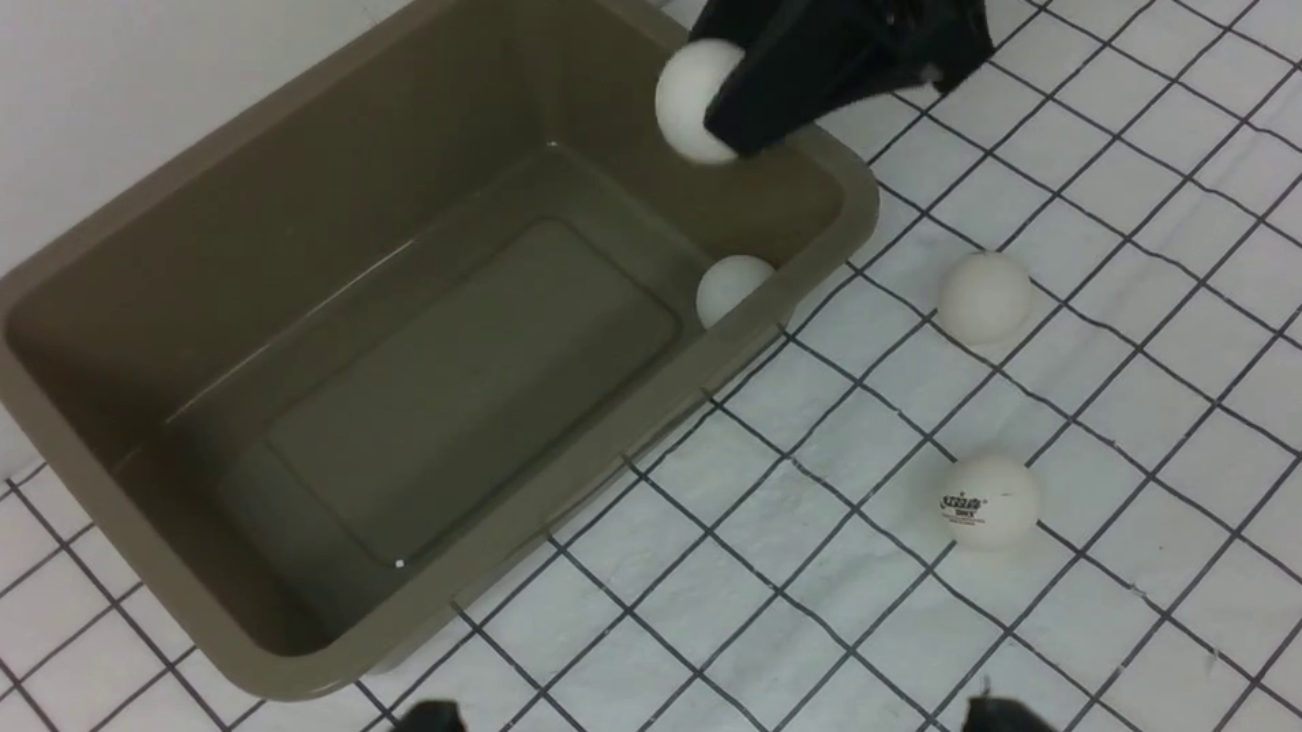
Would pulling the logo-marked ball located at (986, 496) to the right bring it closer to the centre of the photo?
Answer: no
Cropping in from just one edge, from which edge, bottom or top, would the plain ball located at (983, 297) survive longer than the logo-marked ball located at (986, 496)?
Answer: bottom
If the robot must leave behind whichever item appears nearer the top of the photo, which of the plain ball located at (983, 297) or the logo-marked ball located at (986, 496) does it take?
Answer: the logo-marked ball
